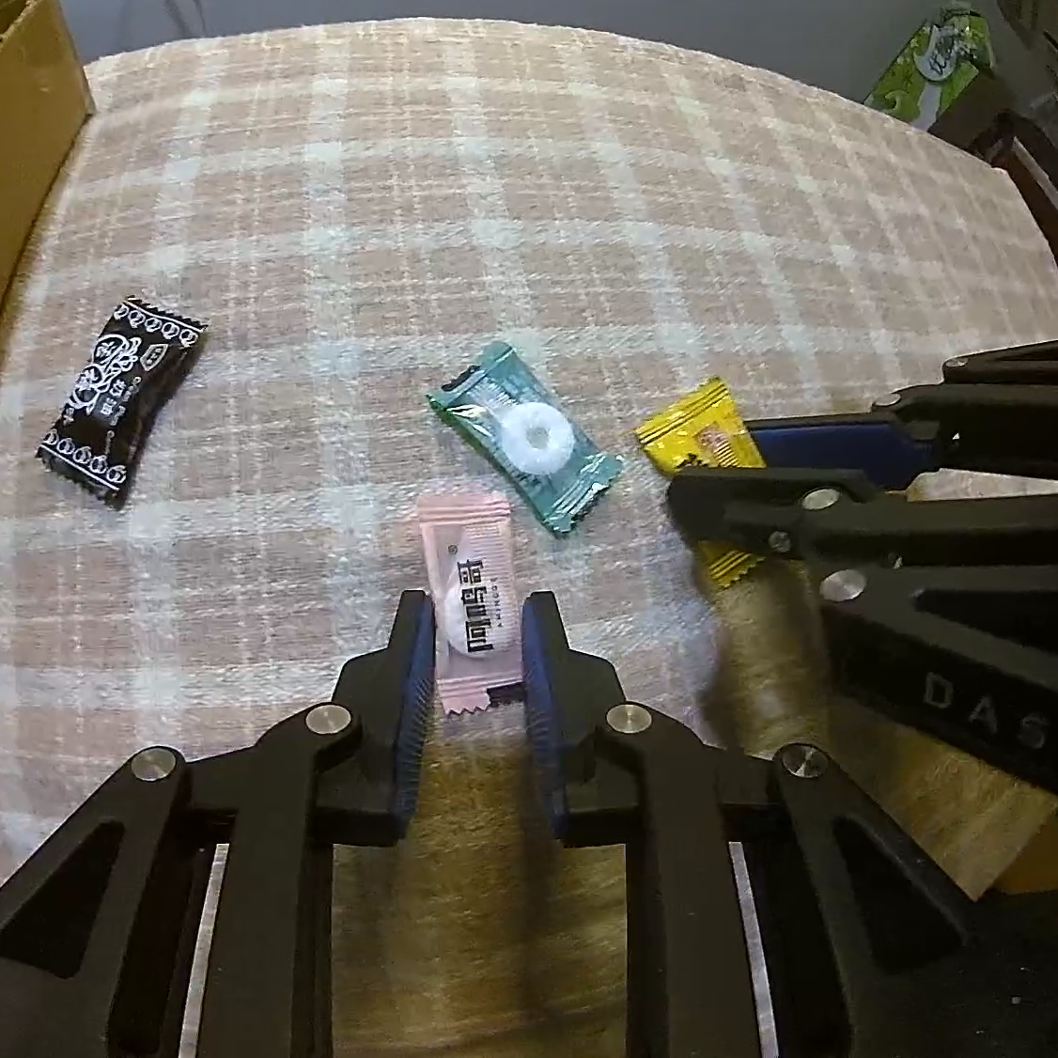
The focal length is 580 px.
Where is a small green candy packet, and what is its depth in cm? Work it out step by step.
Location: (496, 402)
Opposite edges: (464, 371), (594, 503)
Size in pixels = sqrt((594 - 464)**2 + (503 - 371)**2) = 185 px
Real size ~ 4.5 cm
Depth = focal length * real size / size in pixels = 580 * 4.5 / 185 = 14.1 cm
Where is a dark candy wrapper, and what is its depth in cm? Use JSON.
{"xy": [147, 347], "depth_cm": 12.6}
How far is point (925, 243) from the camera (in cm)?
20.5
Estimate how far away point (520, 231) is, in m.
0.16
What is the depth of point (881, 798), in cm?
12.2
